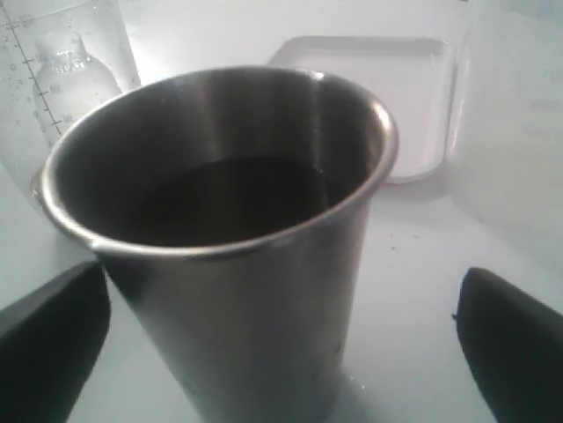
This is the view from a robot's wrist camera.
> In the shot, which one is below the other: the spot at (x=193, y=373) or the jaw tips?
The spot at (x=193, y=373) appears below the jaw tips in the shot.
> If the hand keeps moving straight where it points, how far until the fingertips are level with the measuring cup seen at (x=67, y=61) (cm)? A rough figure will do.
Around 12 centimetres to go.
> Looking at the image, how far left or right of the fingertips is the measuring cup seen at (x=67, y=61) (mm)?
Just about 103 millimetres to the left.
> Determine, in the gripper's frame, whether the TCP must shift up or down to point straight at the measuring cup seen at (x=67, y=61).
Go up.
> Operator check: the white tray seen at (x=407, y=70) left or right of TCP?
The white tray seen at (x=407, y=70)? right.
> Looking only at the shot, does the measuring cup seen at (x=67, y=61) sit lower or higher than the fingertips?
The measuring cup seen at (x=67, y=61) is higher in the shot.
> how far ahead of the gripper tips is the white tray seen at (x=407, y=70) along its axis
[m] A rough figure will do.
Still 0.34 metres.
